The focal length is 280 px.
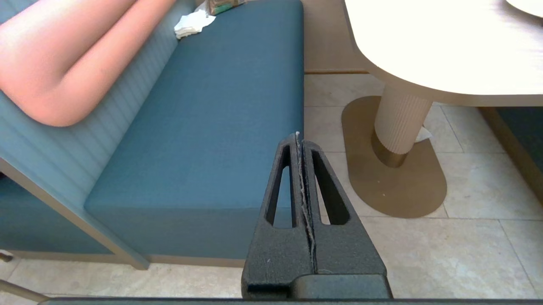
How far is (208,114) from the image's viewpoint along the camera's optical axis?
0.77m

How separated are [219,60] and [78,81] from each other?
19.14 inches

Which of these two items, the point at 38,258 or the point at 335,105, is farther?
the point at 335,105

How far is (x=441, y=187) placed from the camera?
3.525 ft

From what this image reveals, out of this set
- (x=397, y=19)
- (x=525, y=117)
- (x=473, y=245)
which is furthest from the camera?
(x=525, y=117)

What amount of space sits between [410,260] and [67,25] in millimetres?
1106

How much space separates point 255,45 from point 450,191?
93.5 cm

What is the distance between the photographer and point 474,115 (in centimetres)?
133.3

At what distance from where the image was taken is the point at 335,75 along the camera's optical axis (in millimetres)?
1604

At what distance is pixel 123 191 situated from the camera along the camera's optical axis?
62.2 cm

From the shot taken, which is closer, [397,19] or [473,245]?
[397,19]

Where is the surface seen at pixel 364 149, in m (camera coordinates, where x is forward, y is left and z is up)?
(1.223, -0.415, 0.028)

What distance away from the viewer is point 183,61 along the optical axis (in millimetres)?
969

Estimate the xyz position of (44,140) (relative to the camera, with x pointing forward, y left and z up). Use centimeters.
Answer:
(52.7, 43.0, 2.9)

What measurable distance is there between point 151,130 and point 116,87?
0.452 feet

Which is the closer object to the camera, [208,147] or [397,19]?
[397,19]

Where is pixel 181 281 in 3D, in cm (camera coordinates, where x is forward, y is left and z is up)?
(95.5, 30.7, -43.6)

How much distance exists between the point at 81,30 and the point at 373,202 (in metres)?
1.01

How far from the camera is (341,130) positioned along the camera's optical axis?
51.52 inches

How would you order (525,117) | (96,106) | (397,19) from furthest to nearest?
1. (525,117)
2. (96,106)
3. (397,19)

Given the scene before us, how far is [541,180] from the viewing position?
1024 millimetres

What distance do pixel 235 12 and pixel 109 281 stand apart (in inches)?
46.10

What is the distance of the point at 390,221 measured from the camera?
100.3 centimetres
